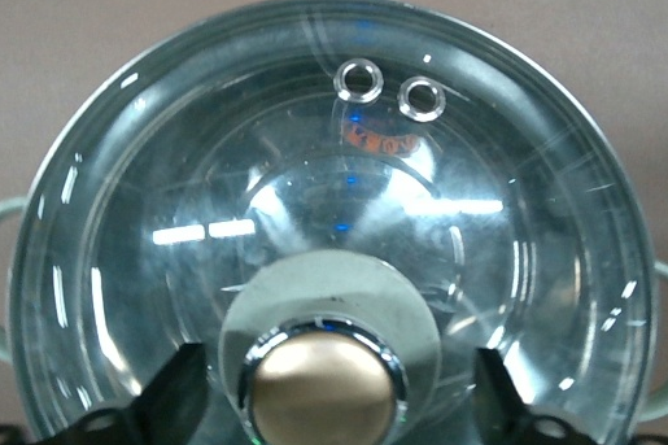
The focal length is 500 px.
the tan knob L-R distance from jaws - Left by 0.2 cm.
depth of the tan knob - 12.6 cm.
